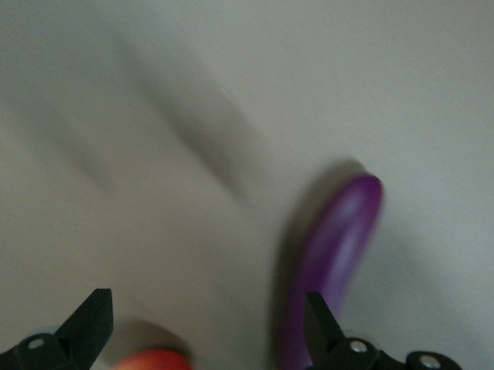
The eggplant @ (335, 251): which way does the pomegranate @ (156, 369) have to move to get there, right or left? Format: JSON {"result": "right"}
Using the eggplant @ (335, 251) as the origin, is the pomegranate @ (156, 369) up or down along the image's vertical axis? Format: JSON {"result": "down"}
